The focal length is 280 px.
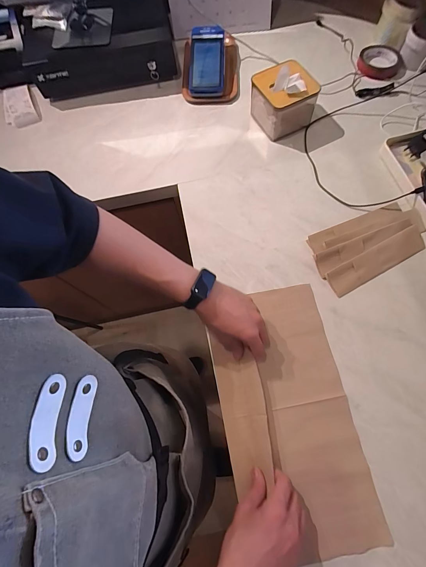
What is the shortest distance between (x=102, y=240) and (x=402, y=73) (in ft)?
2.707

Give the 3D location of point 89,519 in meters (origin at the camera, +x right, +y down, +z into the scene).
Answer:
(-0.085, 0.163, 0.200)

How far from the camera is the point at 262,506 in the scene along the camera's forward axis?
1.158ft

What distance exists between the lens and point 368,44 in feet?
2.293

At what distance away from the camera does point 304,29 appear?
766 millimetres

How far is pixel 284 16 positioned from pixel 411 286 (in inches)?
33.70

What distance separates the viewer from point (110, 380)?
0.274 m

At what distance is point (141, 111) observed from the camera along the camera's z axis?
704 mm

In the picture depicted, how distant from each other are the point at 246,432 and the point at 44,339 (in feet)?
1.173

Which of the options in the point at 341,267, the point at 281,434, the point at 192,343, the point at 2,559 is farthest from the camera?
the point at 192,343

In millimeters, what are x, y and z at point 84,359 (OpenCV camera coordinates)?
(-110, 65, 248)

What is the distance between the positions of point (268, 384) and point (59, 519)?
34.9 cm

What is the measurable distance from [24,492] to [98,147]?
68.3 centimetres

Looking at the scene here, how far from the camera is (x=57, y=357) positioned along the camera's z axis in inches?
8.73

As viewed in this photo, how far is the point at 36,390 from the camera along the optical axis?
0.207 meters

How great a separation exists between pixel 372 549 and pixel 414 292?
1.317ft

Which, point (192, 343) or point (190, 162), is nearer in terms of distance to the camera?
point (190, 162)

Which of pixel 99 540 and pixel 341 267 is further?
pixel 341 267

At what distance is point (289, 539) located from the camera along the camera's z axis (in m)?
0.334

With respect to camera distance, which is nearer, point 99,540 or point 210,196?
point 99,540

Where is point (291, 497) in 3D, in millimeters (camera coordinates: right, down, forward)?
(104, 280, 370)

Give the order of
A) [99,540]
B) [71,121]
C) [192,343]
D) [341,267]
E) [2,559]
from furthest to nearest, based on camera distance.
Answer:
[192,343] > [71,121] > [341,267] > [99,540] > [2,559]

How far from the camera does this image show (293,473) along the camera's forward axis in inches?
16.79
